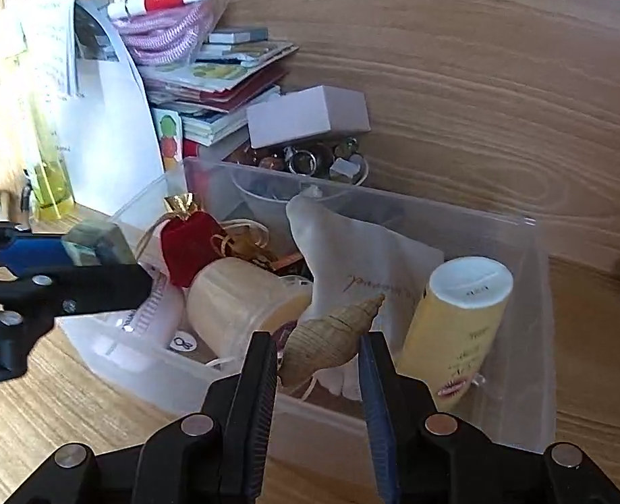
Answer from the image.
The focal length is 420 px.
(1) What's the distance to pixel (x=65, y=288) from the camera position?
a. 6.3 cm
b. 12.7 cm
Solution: b.
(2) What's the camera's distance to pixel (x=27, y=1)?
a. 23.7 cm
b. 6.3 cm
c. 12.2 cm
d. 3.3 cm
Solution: a.
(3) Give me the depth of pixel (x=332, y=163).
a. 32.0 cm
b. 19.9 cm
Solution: a.
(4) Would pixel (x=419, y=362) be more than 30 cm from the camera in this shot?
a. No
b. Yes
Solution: a.
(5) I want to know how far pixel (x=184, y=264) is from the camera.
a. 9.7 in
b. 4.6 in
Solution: a.
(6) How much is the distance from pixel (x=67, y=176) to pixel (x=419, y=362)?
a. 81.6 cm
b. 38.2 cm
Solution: b.
